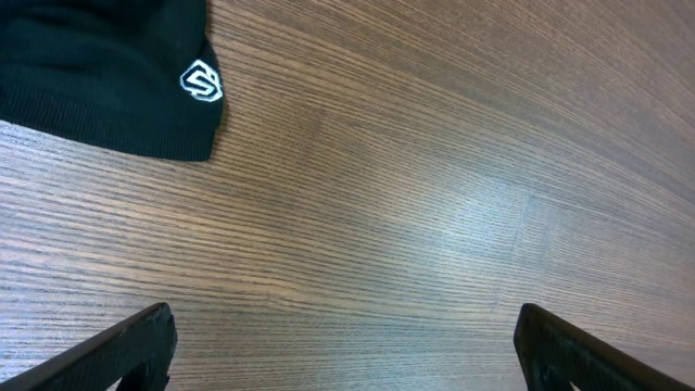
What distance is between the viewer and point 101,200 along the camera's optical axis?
0.138 m

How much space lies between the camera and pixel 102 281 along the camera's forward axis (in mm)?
142

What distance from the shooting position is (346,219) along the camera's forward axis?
0.187m

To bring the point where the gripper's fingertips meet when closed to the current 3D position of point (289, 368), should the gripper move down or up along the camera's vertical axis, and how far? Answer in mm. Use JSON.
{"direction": "down", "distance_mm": 57}

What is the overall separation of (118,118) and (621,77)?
1.121ft

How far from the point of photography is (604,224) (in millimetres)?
294

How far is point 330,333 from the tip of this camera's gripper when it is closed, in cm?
10.6

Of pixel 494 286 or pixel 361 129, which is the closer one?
pixel 361 129

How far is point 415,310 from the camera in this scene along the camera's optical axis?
8.51 inches

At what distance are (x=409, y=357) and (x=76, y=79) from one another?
218 millimetres

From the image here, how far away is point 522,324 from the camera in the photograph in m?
0.092

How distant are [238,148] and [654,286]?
417 millimetres

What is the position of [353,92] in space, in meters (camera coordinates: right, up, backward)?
(0.003, 0.053, -0.179)

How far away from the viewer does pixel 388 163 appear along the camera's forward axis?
193mm

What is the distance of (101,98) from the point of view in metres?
0.126

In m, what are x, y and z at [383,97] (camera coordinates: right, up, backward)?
(0.019, 0.053, -0.186)

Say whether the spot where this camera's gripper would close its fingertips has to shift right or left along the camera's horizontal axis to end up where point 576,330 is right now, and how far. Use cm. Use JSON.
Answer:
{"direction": "right", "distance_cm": 5.0}

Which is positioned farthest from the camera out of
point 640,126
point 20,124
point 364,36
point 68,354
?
point 640,126

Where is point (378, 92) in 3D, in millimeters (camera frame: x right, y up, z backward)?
(16, 54, -185)

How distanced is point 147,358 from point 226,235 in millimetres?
82

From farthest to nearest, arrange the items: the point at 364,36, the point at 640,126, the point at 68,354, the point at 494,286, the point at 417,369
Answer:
the point at 640,126 > the point at 494,286 > the point at 417,369 > the point at 364,36 > the point at 68,354

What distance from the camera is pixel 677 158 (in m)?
0.331

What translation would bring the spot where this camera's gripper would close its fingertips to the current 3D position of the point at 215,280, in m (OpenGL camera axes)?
(-0.060, -0.005, -0.067)

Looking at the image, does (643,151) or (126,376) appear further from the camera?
(643,151)

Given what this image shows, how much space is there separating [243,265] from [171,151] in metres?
0.061

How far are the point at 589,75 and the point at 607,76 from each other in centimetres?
2.3

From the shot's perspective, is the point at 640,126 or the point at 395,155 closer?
the point at 395,155
